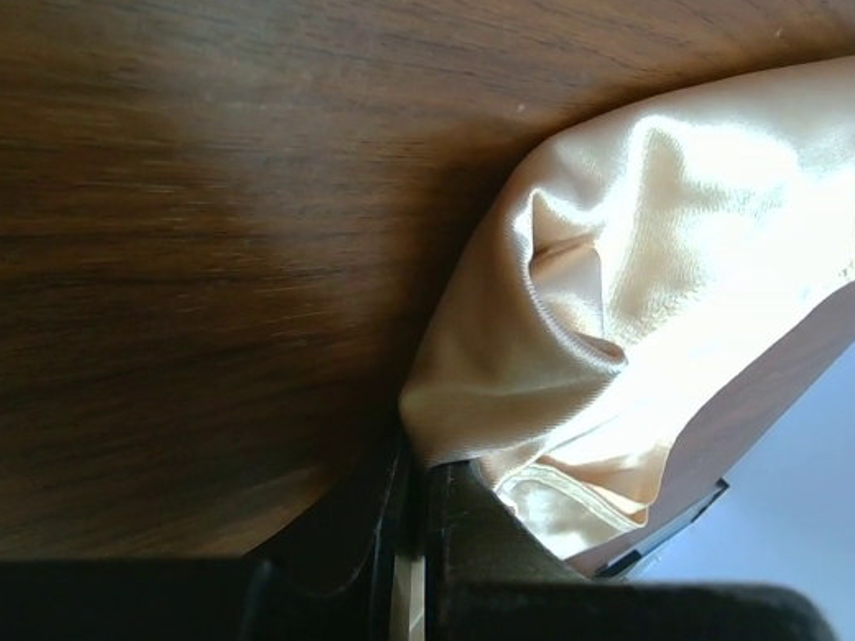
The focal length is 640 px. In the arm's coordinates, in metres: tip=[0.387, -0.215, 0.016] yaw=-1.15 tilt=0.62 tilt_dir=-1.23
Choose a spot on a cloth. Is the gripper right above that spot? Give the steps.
Cloth: pixel (674, 229)
Spot straight below the gripper: (414, 415)
Offset right in the picture ≈ 0.062 m
Offset up in the picture ≈ 0.036 m
Picture right, in the arm's axes = (cos(yaw), sin(yaw)) = (cos(-1.15), sin(-1.15)) = (0.408, -0.913)
Picture up, in the arm's axes = (-sin(yaw), cos(yaw)) = (0.913, 0.408)
Move = offset right × picture right + offset up × picture up = 0.062 × (0.408, -0.913) + 0.036 × (0.913, 0.408) = (0.058, -0.042) m
New position = tip + move = (0.387, -0.215) + (0.058, -0.042) = (0.445, -0.257) m
Distance to move = √(0.058² + (-0.042)²) = 0.072 m
Lined up (within 0.02 m)? 0.072 ≥ 0.02, so no
